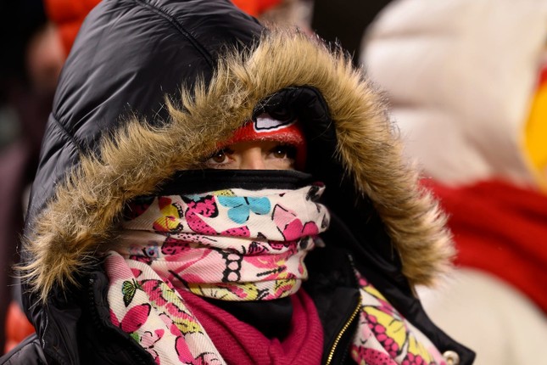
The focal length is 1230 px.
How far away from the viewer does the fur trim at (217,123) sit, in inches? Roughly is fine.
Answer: 45 inches.
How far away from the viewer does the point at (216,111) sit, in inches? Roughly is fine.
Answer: 45 inches.
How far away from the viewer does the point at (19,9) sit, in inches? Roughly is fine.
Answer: 67 inches.
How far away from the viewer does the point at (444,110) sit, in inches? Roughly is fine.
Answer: 69 inches.
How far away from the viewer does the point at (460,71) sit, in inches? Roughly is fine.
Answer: 68 inches.
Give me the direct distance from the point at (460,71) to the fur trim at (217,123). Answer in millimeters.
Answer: 668 millimeters.
